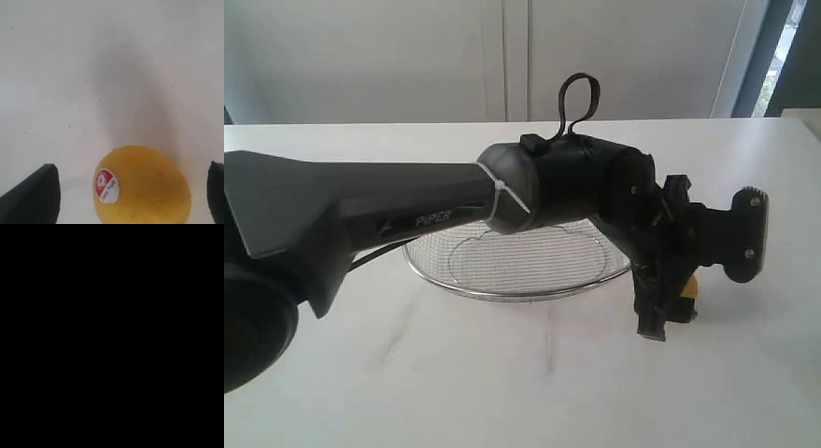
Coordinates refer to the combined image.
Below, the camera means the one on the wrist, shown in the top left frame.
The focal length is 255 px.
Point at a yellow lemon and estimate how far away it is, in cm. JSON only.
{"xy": [144, 195], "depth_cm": 13.2}
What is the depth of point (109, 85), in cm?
21.3
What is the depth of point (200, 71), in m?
0.178
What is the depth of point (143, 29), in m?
0.202
